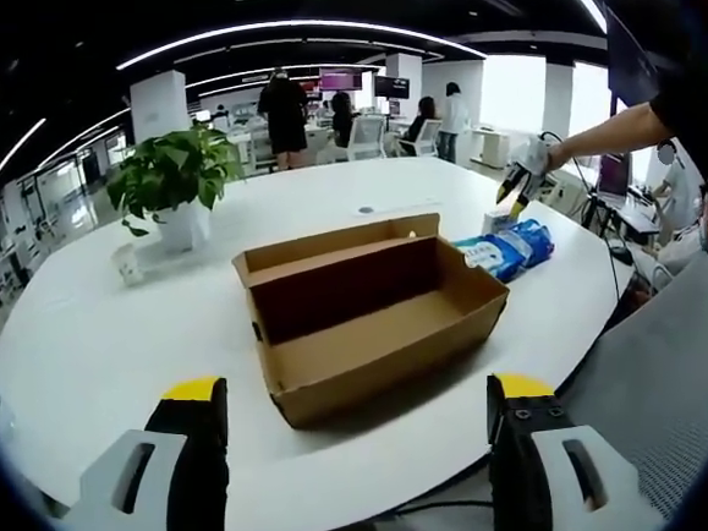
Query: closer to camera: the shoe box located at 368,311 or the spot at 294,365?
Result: the spot at 294,365
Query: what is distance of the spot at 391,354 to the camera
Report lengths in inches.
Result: 8.7 inches
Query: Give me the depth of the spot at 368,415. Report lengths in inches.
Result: 10.0 inches
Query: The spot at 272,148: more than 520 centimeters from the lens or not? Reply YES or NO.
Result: NO
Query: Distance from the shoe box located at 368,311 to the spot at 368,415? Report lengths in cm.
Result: 16.3 centimeters
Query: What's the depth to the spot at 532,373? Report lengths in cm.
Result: 26.9 centimeters
